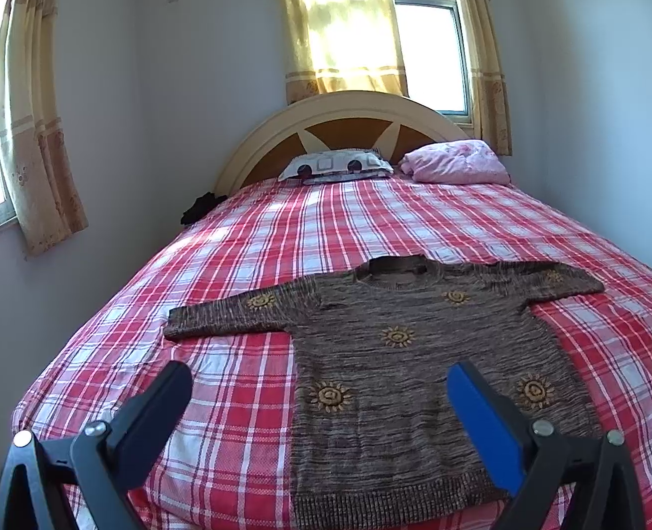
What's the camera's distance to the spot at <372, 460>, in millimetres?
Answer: Around 270mm.
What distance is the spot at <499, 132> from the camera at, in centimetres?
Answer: About 171.7cm.
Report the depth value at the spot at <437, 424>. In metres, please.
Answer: Roughly 0.298m.
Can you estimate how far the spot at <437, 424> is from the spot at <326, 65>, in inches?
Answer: Estimated: 78.9in.
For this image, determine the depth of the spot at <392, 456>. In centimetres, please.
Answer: 27.0cm, roughly.
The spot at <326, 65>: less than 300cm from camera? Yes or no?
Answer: Yes
